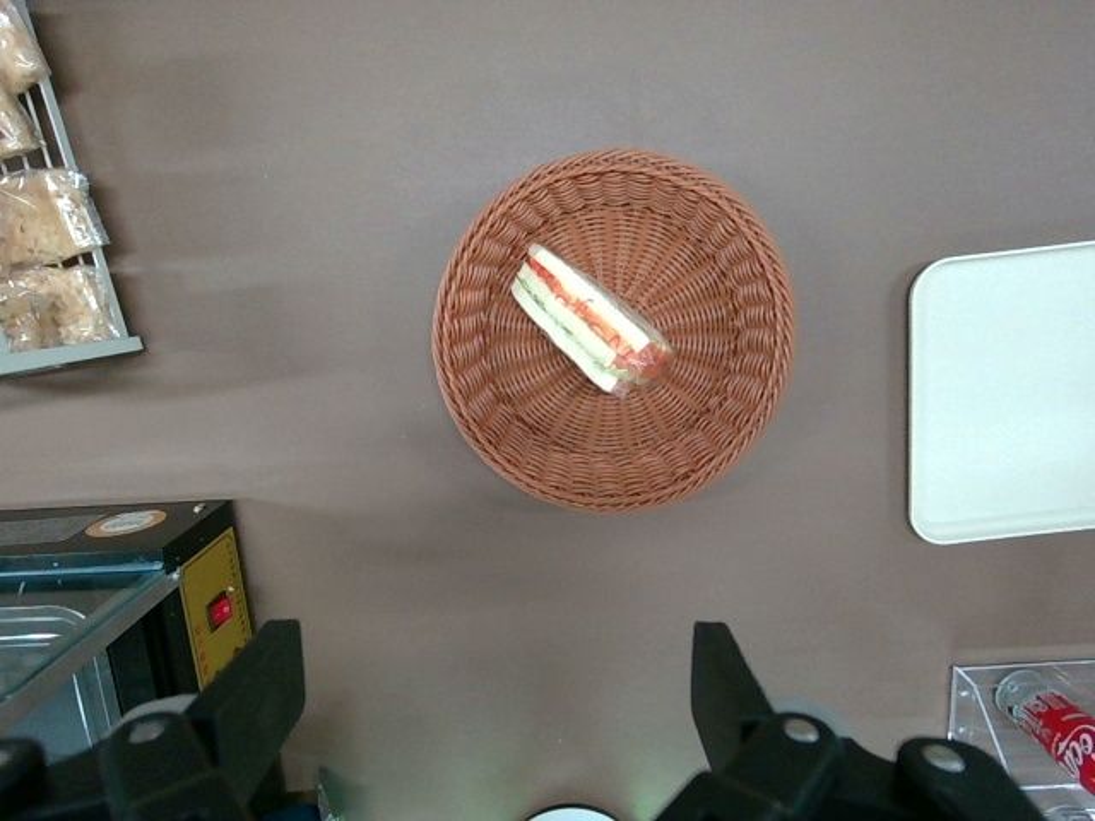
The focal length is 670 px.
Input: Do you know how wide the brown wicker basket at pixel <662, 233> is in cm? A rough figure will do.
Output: 29 centimeters
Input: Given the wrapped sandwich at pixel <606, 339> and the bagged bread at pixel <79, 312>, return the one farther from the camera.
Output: the bagged bread
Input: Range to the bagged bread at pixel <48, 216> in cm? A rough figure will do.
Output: 53 centimeters
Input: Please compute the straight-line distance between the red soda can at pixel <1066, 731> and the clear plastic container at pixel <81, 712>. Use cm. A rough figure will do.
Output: 82 centimeters
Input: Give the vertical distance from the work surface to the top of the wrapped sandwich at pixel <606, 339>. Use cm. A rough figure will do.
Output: 13 centimeters
